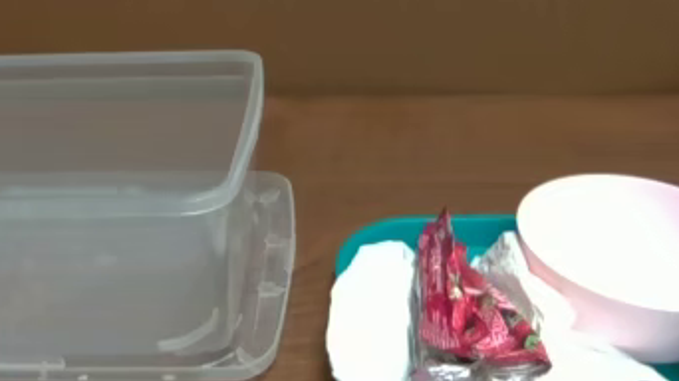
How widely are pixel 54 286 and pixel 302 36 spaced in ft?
1.198

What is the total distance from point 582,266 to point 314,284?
0.153m

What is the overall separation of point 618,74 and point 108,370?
51.4cm

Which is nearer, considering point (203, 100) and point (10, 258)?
point (10, 258)

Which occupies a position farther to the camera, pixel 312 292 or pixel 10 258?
pixel 312 292

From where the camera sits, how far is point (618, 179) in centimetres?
37.9

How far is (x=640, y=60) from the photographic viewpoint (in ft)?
1.974

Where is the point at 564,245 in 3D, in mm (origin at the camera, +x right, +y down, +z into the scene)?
(129, 31, 377)

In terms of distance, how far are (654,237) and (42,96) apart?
15.34 inches

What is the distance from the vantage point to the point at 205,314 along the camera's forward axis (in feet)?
1.026

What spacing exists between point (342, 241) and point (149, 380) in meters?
0.152

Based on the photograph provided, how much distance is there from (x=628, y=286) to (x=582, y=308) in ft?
0.247

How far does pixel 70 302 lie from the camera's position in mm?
302

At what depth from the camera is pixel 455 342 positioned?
30.1 centimetres

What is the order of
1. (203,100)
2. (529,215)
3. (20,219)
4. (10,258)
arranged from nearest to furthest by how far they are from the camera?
(20,219) → (10,258) → (529,215) → (203,100)

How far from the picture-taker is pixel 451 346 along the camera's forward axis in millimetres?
299

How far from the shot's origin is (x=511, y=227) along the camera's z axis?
399 mm

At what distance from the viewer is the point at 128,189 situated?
0.460 m

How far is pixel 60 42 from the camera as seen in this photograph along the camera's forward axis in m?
0.603

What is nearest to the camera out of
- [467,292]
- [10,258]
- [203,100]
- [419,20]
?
[10,258]

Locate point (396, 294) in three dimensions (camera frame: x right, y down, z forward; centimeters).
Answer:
(2.9, 5.4, 33.7)

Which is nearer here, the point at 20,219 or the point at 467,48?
the point at 20,219

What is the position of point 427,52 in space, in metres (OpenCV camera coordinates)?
(0.081, -0.128, 0.599)
